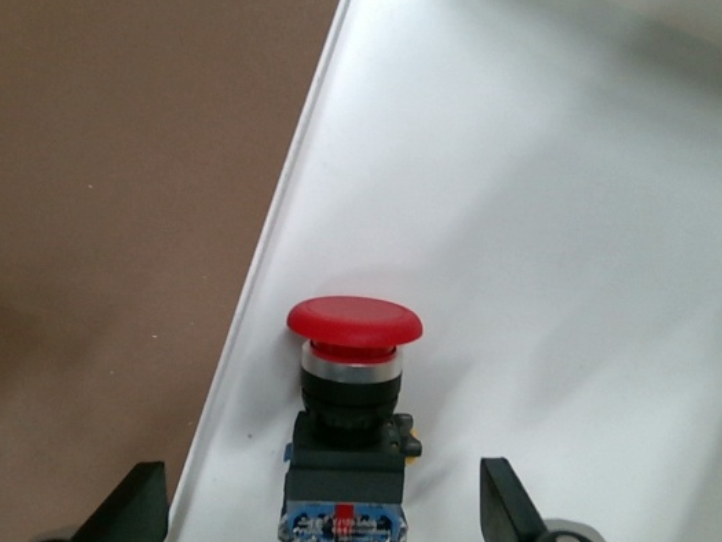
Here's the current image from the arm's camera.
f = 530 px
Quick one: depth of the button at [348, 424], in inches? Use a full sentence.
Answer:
The distance from the camera to the button at [348, 424] is 6.0 inches.
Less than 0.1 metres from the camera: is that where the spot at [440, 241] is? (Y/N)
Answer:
N
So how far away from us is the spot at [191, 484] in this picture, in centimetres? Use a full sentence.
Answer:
The spot at [191, 484] is at a depth of 18.2 centimetres.
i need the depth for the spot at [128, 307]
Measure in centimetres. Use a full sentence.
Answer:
Along the camera's viewing axis, the spot at [128, 307] is 32.1 centimetres out.
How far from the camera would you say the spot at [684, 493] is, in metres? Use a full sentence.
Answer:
Measured from the camera, the spot at [684, 493] is 0.199 metres away.
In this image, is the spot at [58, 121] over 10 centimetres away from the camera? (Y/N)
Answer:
Y
